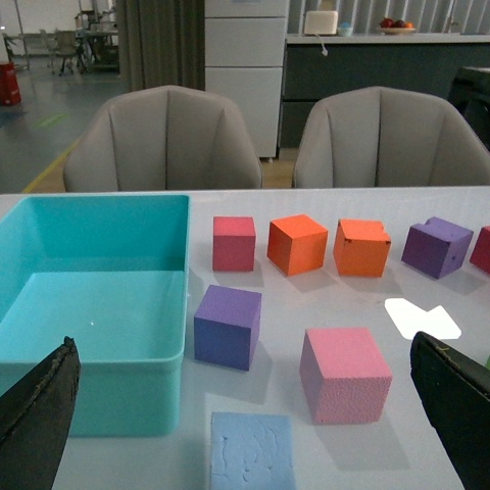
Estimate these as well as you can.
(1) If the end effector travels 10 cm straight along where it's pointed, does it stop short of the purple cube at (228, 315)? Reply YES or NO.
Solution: YES
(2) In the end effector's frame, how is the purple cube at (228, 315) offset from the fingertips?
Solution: 2.2 cm to the right, then 18.7 cm down, then 23.8 cm forward
